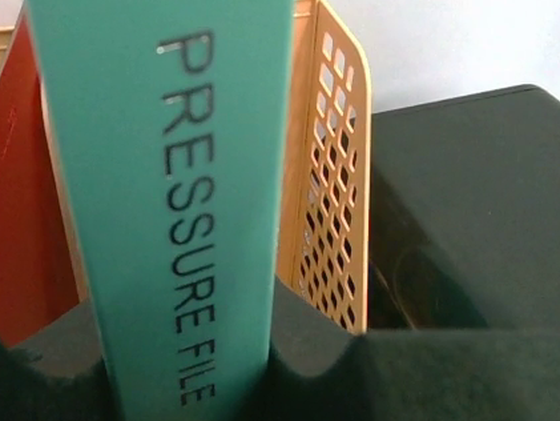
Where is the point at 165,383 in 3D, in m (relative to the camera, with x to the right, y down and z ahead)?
(-0.016, 0.023, 0.078)

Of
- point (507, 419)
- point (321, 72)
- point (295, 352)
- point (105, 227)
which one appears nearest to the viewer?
point (507, 419)

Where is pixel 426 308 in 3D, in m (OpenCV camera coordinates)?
(0.077, 0.052, 0.321)

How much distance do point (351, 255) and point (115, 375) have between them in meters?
0.299

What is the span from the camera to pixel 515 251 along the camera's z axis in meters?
0.323

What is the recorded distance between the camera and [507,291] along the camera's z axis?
0.995 ft

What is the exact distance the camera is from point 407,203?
1.146 feet

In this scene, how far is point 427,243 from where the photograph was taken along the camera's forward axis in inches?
12.99

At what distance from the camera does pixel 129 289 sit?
0.213 ft

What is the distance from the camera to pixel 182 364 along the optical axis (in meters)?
0.077

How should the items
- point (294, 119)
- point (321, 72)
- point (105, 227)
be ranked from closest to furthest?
point (105, 227), point (321, 72), point (294, 119)

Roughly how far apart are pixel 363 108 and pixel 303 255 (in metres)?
0.188

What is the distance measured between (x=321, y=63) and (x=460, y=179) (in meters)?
0.110

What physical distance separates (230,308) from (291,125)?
1.100 ft

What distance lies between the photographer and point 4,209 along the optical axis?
200 mm

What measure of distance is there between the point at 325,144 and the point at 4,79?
212 millimetres

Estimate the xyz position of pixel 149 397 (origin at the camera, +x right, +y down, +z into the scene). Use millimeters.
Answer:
(-18, 25, 78)

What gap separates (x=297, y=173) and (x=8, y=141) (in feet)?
0.809

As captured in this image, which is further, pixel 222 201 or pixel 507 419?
pixel 222 201

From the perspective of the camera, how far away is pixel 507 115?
0.413 m

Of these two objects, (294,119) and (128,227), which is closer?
(128,227)

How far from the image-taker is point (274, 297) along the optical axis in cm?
10.1
